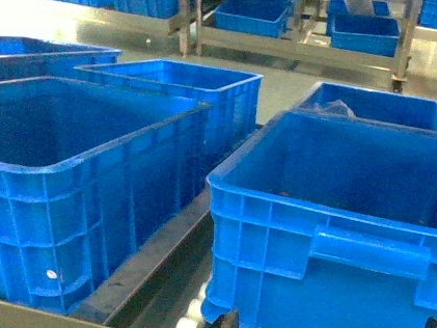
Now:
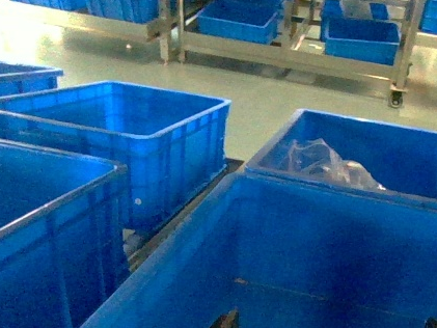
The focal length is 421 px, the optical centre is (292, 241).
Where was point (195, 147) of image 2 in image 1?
[239, 108]
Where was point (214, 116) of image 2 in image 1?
[251, 85]
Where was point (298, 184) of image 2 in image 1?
[329, 118]
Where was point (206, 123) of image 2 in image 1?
[246, 89]
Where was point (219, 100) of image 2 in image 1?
[252, 74]
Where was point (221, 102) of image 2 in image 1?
[255, 75]
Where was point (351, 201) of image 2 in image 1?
[366, 129]
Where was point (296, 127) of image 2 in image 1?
[316, 95]
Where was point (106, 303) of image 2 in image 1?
[238, 148]
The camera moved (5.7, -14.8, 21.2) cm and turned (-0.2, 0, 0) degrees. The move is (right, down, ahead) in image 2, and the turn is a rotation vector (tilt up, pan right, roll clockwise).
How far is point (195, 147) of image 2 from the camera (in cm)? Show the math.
Same point in image 1: (239, 108)
Lens distortion: small
Without the rotation = (239, 108) rotated by (0.2, 0, 0) degrees = (239, 106)
Disparity in x = 239 − 195 = 44 px
Pixels from centre = 239 − 292 = -53 px
Depth = (focal length × move right − pixels from centre × move ahead) / disparity = (421 × 5.7 − (-53) × 21.2) / 44 = (2399.7 − (-1123.6)) / 44 = 3523.3 / 44 = 80.1 cm
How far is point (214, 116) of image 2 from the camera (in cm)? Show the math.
Same point in image 1: (251, 85)
Lens distortion: small
Without the rotation = (251, 85) rotated by (0.2, 0, 0) degrees = (251, 83)
Disparity in x = 251 − 214 = 37 px
Pixels from centre = 251 − 292 = -41 px
Depth = (focal length × move right − pixels from centre × move ahead) / disparity = (421 × 5.7 − (-41) × 21.2) / 37 = (2399.7 − (-869.2)) / 37 = 3268.9 / 37 = 88.3 cm
